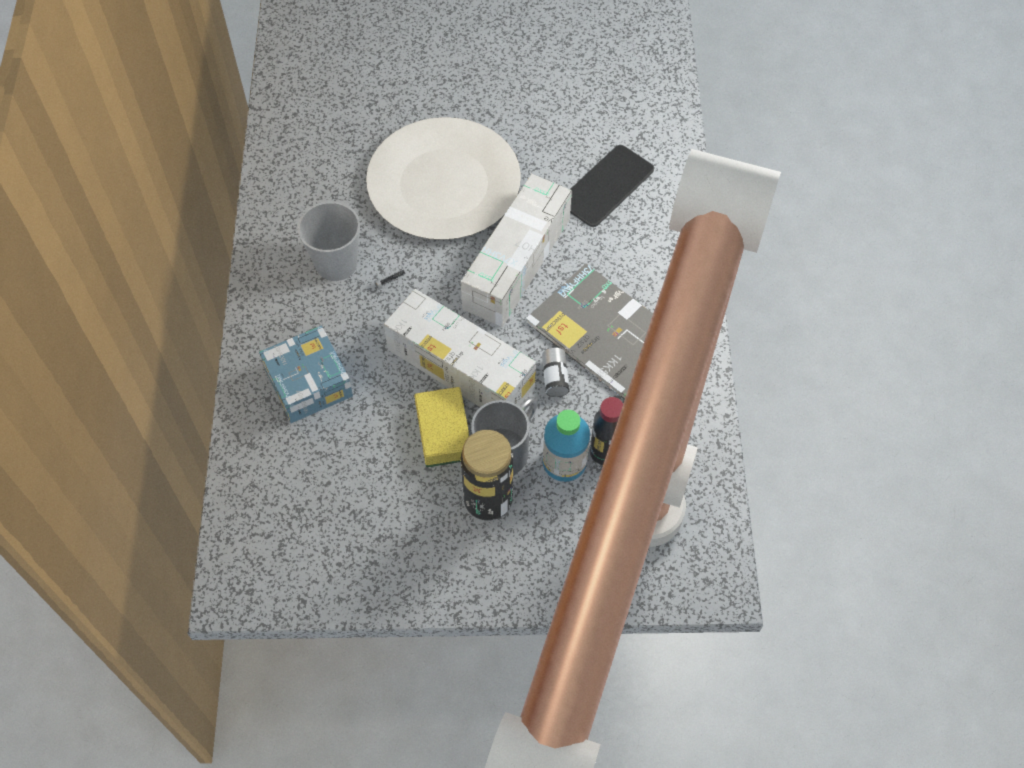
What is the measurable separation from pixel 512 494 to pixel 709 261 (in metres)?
0.615

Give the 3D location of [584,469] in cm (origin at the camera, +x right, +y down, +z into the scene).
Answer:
(9.7, 11.5, 166.9)

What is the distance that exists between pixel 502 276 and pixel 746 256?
1078 mm

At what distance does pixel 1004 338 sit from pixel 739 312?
21.60 inches

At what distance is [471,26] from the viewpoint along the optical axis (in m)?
2.075

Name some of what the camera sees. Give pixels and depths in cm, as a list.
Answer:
- cup [330,235]: 182.8 cm
- box [516,250]: 176.2 cm

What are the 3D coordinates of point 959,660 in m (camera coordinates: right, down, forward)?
(0.808, 0.500, 2.244)

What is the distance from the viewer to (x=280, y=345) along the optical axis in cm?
170.7

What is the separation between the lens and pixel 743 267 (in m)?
2.663

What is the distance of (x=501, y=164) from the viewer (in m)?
1.915

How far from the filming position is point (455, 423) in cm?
166.9

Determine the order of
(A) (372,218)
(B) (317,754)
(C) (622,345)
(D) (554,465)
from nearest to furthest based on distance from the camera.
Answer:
(D) (554,465) → (C) (622,345) → (A) (372,218) → (B) (317,754)

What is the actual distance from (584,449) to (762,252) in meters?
1.225

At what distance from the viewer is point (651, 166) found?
75.60 inches

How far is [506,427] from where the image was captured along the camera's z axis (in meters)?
1.695

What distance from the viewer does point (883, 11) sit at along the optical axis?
3037 mm

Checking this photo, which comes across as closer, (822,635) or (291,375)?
(291,375)

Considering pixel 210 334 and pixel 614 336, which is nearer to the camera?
pixel 614 336
